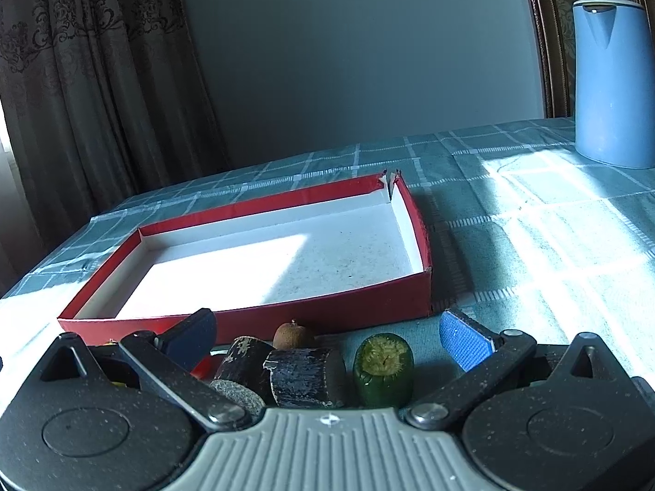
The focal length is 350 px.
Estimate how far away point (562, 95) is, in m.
0.762
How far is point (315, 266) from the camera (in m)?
0.298
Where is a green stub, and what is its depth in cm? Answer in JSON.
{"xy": [383, 367], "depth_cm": 15.6}
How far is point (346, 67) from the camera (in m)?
1.081
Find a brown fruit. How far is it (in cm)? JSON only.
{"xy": [293, 335], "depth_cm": 19.5}
